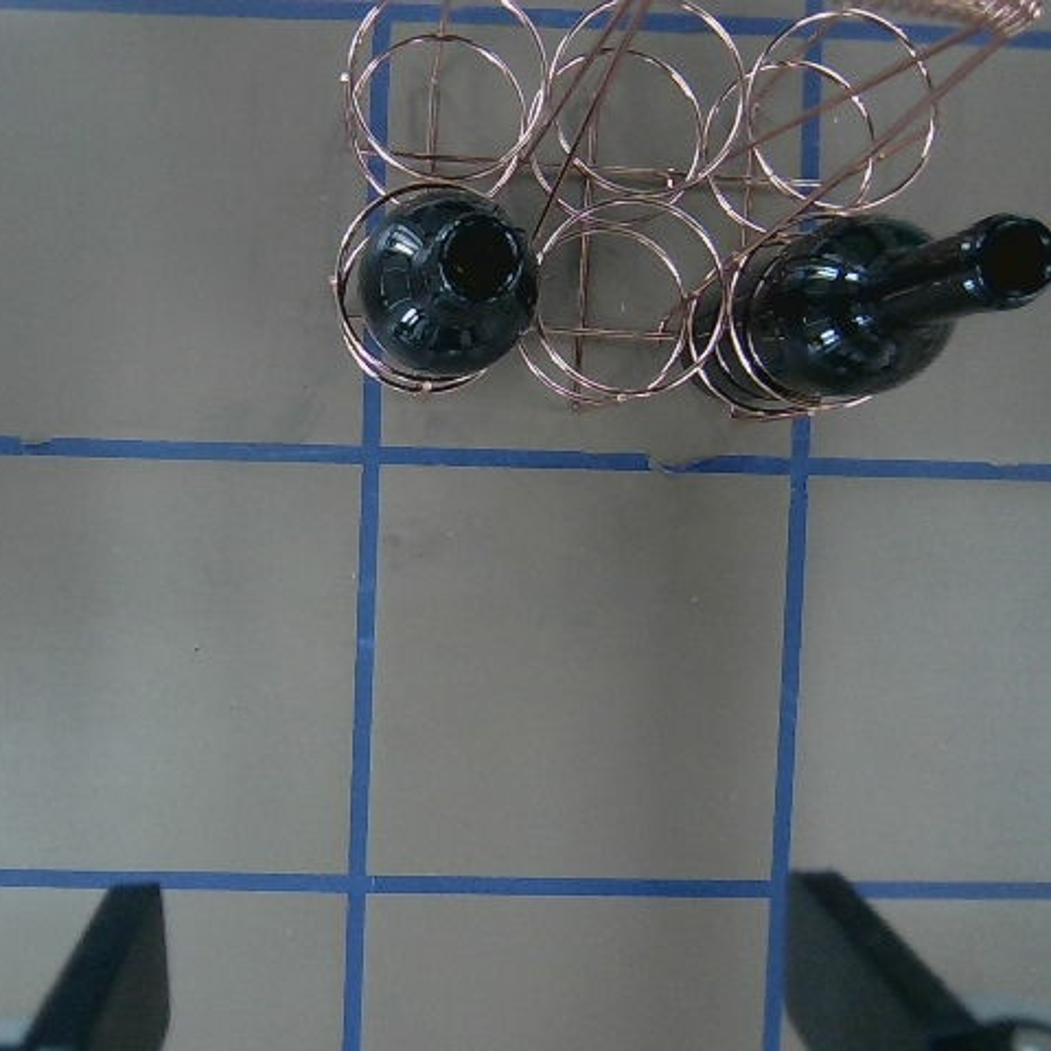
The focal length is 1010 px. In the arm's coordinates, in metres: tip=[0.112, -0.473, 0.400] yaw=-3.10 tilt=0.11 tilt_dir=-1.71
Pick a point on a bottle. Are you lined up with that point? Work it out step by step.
Bottle: pixel (447, 272)
Spot straight below the gripper: (403, 642)
Error right in the image ≈ 0.009 m
Error up in the image ≈ 0.136 m
Image right, in the arm's axes = (cos(yaw), sin(yaw)) = (cos(-3.10), sin(-3.10)) = (-0.999, -0.042)
Image up, in the arm's axes = (-sin(yaw), cos(yaw)) = (0.042, -0.999)
Move = error right × image right + error up × image up = 0.009 × (-0.999, -0.042) + 0.136 × (0.042, -0.999) = (-0.003, -0.136) m
New position = tip + move = (0.112, -0.473) + (-0.003, -0.136) = (0.109, -0.609) m
Distance to move = √((-0.003)² + (-0.136)²) = 0.136 m
Lined up (within 0.02 m)? 0.136 ≥ 0.02, so no
